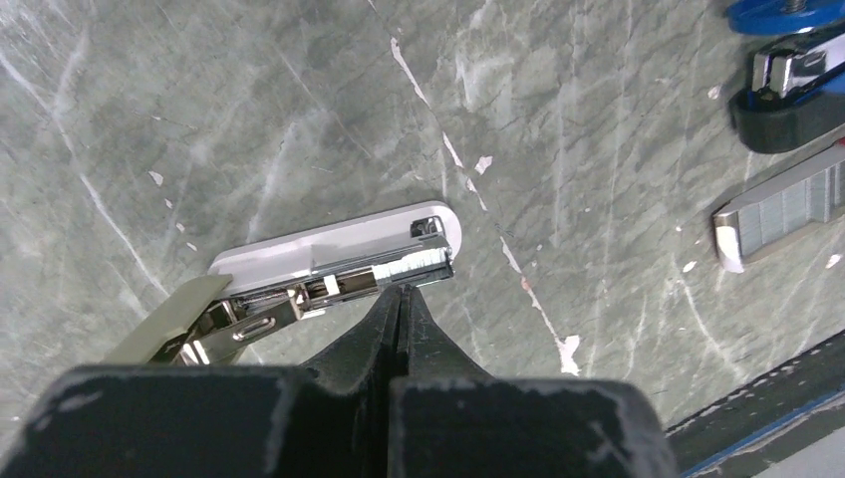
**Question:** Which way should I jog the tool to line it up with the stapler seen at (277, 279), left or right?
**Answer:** Left.

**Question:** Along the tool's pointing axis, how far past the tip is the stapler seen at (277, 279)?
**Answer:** 0.8 centimeters.

